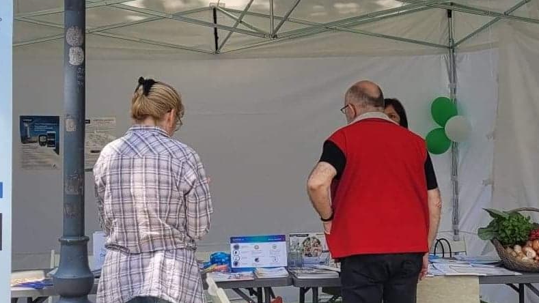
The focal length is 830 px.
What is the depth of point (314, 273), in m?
4.008
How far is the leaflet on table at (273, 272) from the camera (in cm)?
400.4
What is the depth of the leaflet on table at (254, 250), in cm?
411.3
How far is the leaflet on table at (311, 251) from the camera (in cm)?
447.3
